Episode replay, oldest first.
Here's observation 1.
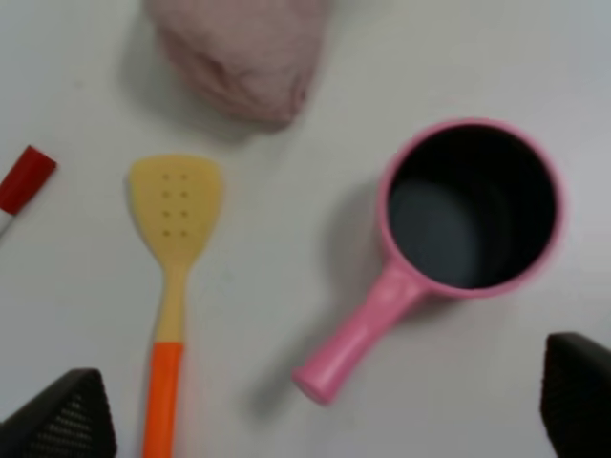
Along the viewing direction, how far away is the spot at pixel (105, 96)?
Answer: Depth: 0.334 metres.
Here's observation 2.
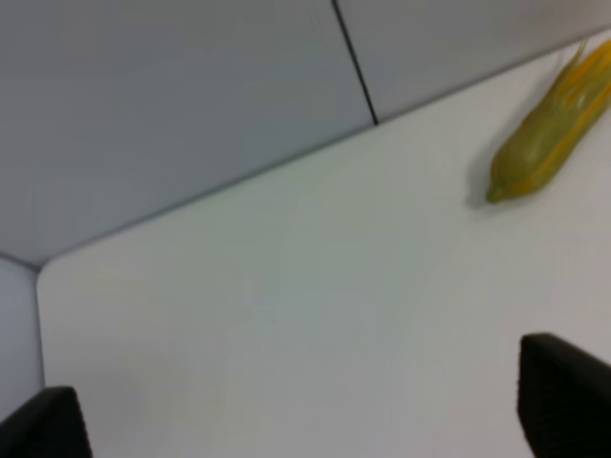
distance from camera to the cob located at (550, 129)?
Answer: I'd say 0.496 metres.
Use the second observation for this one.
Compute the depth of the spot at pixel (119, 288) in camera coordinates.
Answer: The depth is 0.624 metres.
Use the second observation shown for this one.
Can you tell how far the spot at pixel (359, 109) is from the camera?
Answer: Approximately 0.571 metres.
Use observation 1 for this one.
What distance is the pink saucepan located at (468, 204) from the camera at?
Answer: It's about 0.296 metres away.
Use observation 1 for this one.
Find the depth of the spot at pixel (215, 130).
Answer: Depth: 0.327 metres.
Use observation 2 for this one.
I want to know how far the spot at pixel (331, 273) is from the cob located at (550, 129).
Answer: Around 0.229 metres.
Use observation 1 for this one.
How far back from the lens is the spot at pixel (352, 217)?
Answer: 0.313 metres from the camera.
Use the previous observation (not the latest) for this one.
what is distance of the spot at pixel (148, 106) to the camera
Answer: Depth: 0.331 metres.
